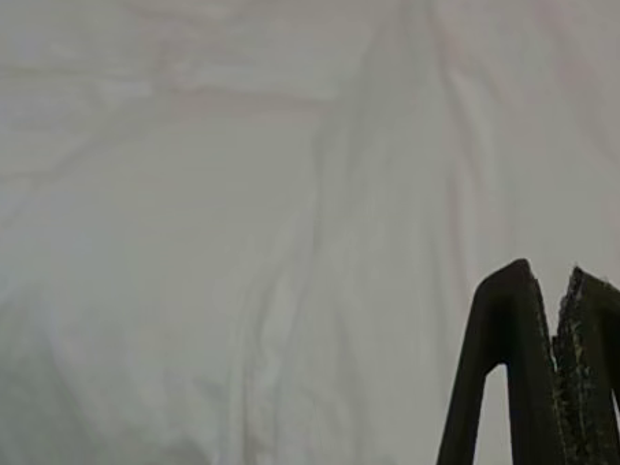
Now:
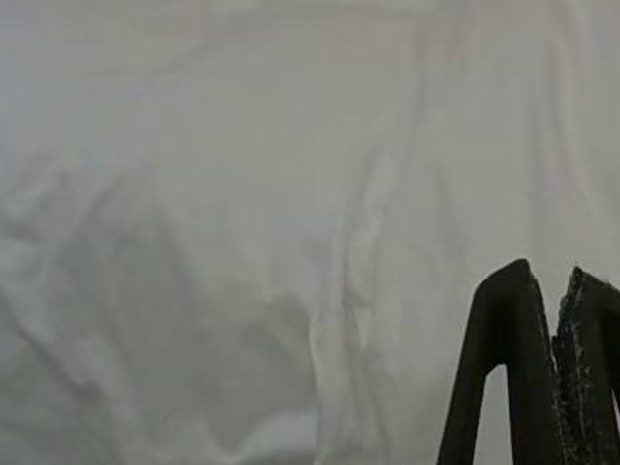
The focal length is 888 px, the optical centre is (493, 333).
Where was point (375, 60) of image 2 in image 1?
[274, 166]
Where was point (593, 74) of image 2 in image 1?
[496, 204]
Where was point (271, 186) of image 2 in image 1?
[165, 319]
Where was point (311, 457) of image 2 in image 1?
out of view
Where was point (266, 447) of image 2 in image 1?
out of view
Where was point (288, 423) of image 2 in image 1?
out of view
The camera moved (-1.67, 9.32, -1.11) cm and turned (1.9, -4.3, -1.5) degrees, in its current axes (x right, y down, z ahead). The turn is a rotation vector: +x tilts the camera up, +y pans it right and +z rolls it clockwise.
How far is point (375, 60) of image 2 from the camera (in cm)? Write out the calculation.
Match in image 1: (274, 166)
Lens distortion: small
Corrected for the turn = (274, 166) rotated by (-1.9, 4.3, 1.5) degrees = (349, 194)
Disparity in y = 194 − 60 = 134 px
Pixels from centre = 194 − 333 = -139 px
Depth = (focal length × move down − pixels from centre × move ahead) / disparity = (888 × 9.32 − (-139) × (-1.11)) / 134 = (8276.16 − 154.29) / 134 = 8121.87 / 134 = 60.6 cm
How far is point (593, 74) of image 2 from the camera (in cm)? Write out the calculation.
Match in image 1: (496, 204)
Lens distortion: small
Corrected for the turn = (496, 204) rotated by (-1.9, 4.3, 1.5) degrees = (566, 235)
Disparity in y = 235 − 74 = 161 px
Pixels from centre = 235 − 333 = -98 px
Depth = (focal length × move down − pixels from centre × move ahead) / disparity = (888 × 9.32 − (-98) × (-1.11)) / 161 = (8276.16 − 108.78) / 161 = 8167.38 / 161 = 50.7 cm
